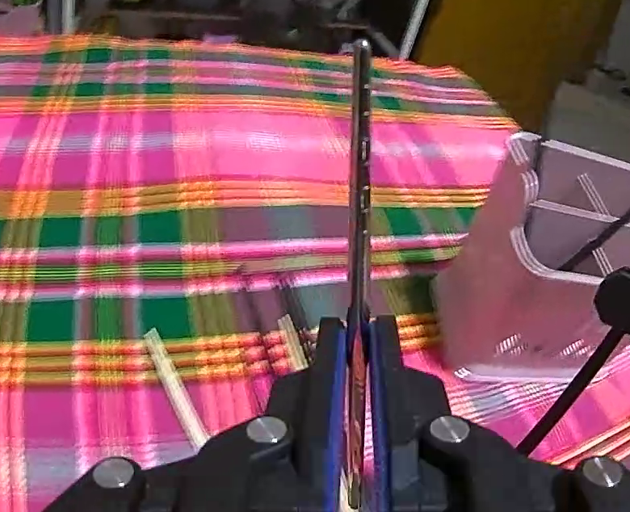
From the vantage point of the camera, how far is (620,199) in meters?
0.321

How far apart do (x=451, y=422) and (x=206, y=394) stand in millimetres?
221

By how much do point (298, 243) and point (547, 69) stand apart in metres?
1.910

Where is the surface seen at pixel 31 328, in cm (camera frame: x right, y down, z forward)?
(-17.7, 4.9, 27.3)

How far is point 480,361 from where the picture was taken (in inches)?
12.62

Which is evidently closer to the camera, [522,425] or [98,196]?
[522,425]

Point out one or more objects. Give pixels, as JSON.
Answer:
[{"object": "metal chopstick", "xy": [362, 164]}]

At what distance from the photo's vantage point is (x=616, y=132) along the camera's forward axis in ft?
8.436

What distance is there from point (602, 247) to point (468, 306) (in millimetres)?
101

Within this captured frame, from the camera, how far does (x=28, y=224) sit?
0.323 metres

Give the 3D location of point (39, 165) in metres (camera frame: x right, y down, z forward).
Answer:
(-0.230, -0.068, 0.363)

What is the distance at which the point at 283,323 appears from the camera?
0.323m

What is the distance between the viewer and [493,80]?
1.759 m

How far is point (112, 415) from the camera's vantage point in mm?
254

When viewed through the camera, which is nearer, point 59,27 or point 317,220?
point 317,220

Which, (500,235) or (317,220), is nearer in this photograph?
(500,235)

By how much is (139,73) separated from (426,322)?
392 mm

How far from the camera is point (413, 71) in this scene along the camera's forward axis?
26.15 inches
